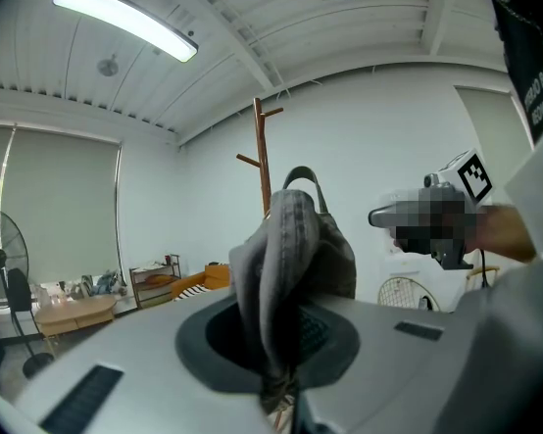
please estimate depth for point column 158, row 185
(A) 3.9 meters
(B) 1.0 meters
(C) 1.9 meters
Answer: C
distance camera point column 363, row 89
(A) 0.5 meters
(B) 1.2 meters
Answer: B
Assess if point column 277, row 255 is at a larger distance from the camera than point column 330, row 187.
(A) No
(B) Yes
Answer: A
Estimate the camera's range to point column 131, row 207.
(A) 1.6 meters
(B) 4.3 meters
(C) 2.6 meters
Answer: A
